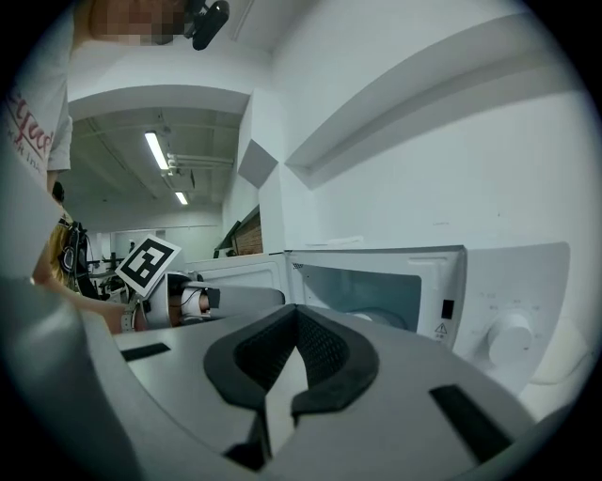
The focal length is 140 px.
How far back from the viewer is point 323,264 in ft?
0.86

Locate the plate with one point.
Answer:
[380,317]

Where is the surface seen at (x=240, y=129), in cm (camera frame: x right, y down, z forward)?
(-49.8, -90.8, 98.4)

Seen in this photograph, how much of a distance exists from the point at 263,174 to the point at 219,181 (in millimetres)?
3734

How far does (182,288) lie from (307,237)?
0.68 metres

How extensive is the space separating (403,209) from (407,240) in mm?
101

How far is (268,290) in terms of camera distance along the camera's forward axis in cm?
15.3

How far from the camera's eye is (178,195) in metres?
3.61

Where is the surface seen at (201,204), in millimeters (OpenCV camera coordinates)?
(-3545, -1164, 4522)

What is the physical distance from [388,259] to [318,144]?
64.8 cm

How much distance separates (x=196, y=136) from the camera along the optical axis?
2.06 meters

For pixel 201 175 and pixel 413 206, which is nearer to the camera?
pixel 413 206

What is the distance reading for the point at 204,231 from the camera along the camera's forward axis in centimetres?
451.9

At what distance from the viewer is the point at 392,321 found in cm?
29.1

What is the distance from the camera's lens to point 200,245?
441.8cm

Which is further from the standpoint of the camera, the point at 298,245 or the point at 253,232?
the point at 253,232

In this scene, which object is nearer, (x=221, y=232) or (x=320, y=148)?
(x=320, y=148)

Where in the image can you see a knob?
[511,338]

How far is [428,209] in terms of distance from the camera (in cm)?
33.9
